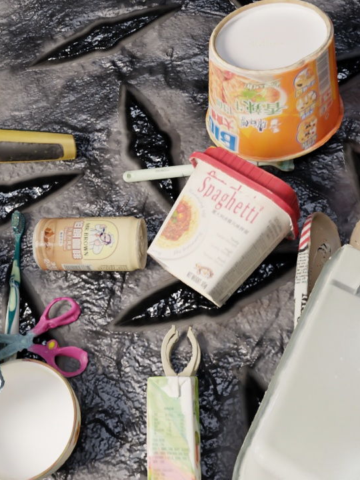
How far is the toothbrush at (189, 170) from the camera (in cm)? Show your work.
Edges: (122, 176), (293, 163)
Real size across the view: about 19.4 cm
Size in pixels = sqrt((293 - 122)^2 + (176 - 163)^2) = 171 px
Focal length: about 610 px
Depth = focal length * real size / size in pixels = 610 * 19.4 / 171 = 69.2 cm
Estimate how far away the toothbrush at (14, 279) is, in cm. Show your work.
Edges: (18, 210), (11, 334)
Real size across the view: about 13.8 cm
Size in pixels = sqrt((18 - 11)^2 + (334 - 210)^2) = 124 px
Depth = focal length * real size / size in pixels = 610 * 13.8 / 124 = 67.9 cm
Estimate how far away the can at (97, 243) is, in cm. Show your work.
Edges: (32, 243), (147, 243)
Real size across the view: about 12.4 cm
Size in pixels = 147 - 32 = 115 px
Depth = focal length * real size / size in pixels = 610 * 12.4 / 115 = 65.8 cm
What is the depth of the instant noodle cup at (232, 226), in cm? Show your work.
Edges: (260, 168), (195, 290)
Real size across the view: about 13.8 cm
Size in pixels = sqrt((260 - 195)^2 + (290 - 168)^2) = 138 px
Depth = focal length * real size / size in pixels = 610 * 13.8 / 138 = 61.0 cm
